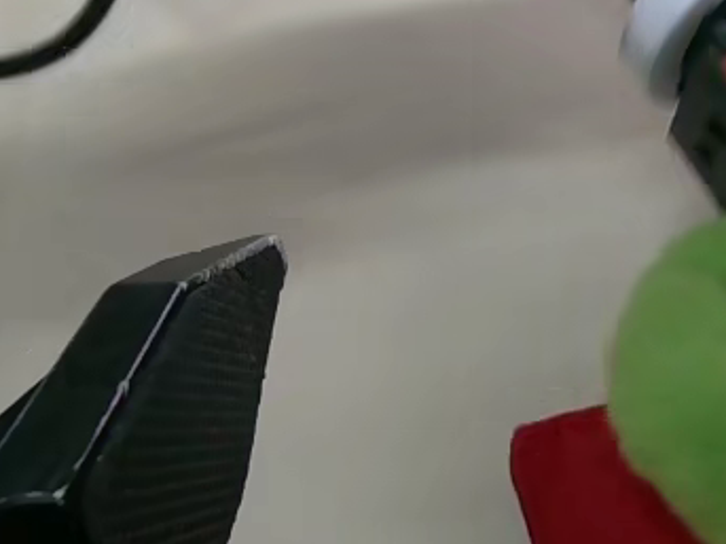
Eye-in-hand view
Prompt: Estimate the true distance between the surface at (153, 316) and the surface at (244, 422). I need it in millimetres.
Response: 20

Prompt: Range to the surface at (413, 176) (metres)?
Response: 0.21

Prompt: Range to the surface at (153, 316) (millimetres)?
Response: 75

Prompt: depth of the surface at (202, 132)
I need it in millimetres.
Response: 228

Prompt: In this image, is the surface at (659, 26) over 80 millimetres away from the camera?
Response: Yes

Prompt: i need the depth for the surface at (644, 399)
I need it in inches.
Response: 5

